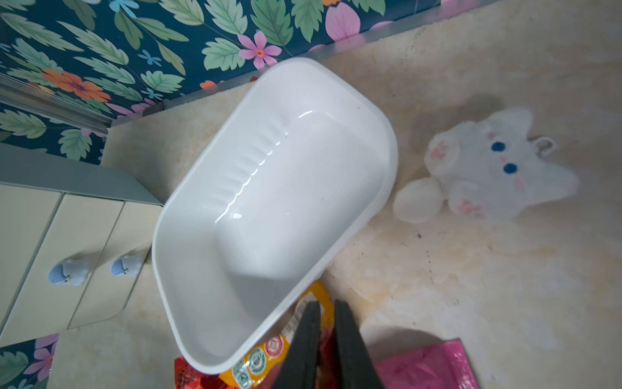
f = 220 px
Please tell me the depth of the white plush rabbit as seen from the camera. Write "N/A" for anything that's not in the picture. -> Roughly 14.4 cm
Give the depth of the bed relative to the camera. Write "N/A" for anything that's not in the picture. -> N/A
Which one is more distant from the lens: the point at (x=113, y=67) or the point at (x=321, y=222)? -> The point at (x=113, y=67)
